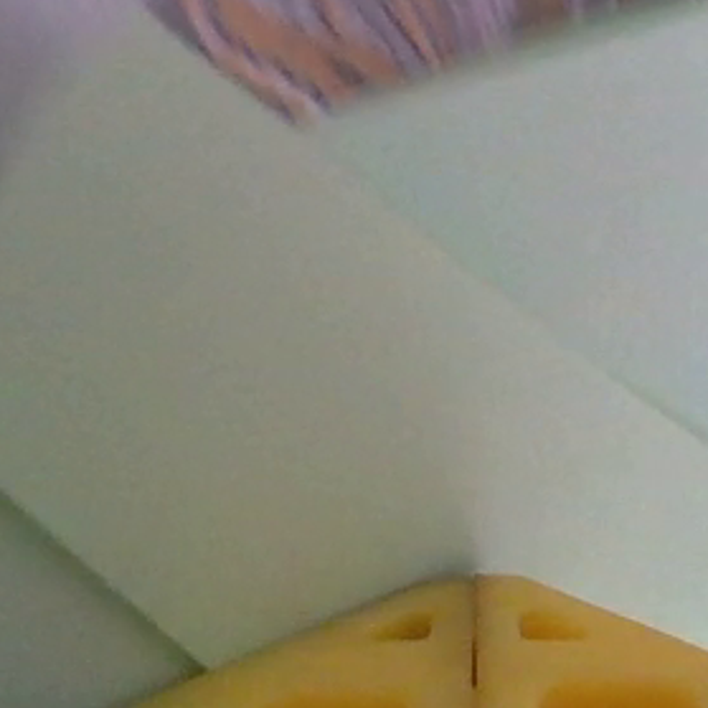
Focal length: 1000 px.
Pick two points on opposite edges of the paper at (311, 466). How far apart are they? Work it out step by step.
True span ≈ 3.5 cm
Edge pixels: (178, 640), (461, 272)
Span in the image = √((461 - 178)² + (640 - 272)²) = 464 px
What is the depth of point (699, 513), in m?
0.123
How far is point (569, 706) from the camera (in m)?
0.071
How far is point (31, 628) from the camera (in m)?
0.063
